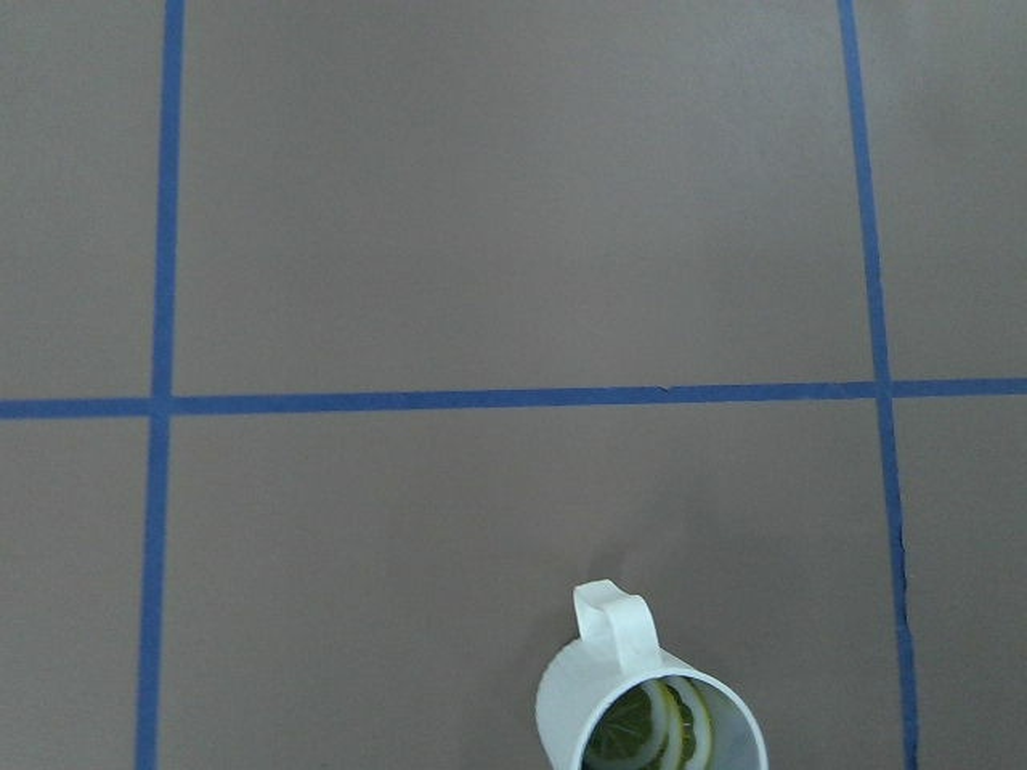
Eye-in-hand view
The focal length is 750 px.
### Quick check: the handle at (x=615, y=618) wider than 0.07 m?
no

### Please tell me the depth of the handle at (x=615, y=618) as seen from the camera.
0.311 m, roughly.

